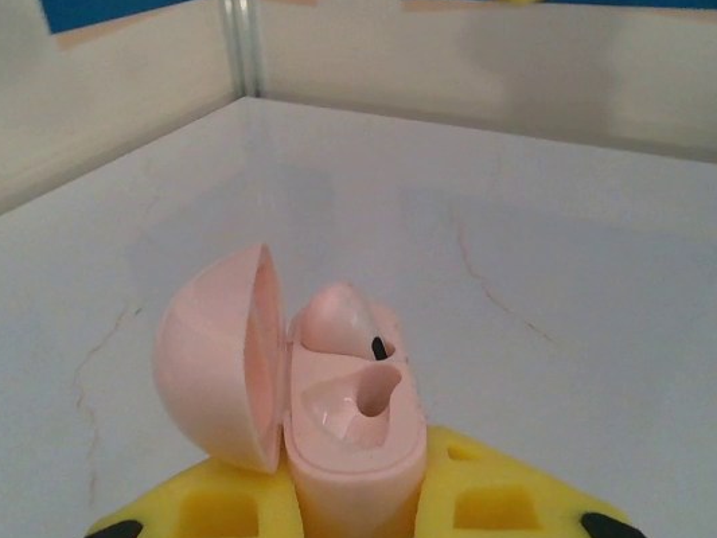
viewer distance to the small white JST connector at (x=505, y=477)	not in view
